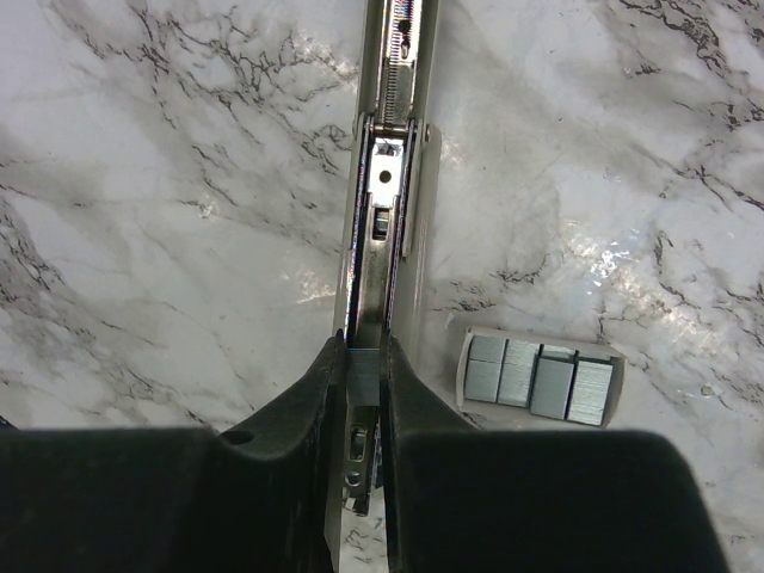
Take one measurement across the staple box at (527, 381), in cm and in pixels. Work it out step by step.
Real size ≈ 5.9 cm
Opposite edges: (458, 371), (619, 395)
Size in pixels = √((619 - 458)² + (395 - 371)²) = 163 px
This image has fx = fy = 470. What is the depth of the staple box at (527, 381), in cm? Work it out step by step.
Distance = focal length · real size / size in pixels = 470 · 5.9 / 163 = 17.0 cm
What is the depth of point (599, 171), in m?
0.170
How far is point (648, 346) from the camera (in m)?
0.177
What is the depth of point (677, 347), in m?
0.175
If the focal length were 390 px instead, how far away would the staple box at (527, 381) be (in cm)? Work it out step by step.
Distance = focal length · real size / size in pixels = 390 · 5.9 / 163 = 14.1 cm
